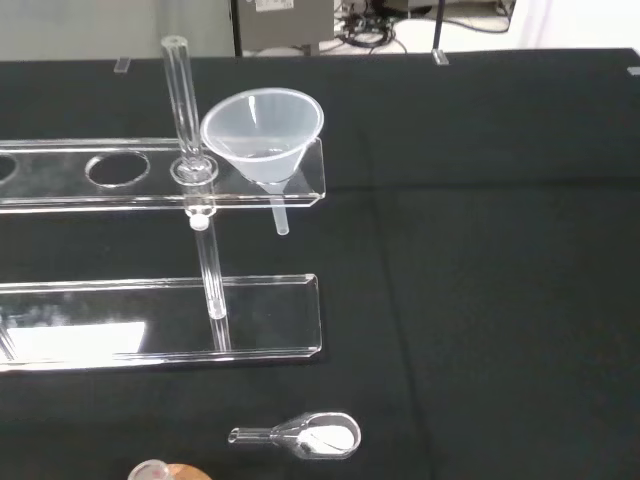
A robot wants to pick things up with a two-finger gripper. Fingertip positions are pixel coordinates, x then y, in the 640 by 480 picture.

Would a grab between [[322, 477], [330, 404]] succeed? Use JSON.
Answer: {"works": true}

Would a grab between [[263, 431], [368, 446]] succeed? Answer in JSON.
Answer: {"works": true}

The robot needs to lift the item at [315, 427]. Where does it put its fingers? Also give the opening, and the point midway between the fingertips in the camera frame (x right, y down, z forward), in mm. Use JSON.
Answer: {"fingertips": [[315, 409], [315, 471]], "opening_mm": 54, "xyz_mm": [-6, 163, 504]}

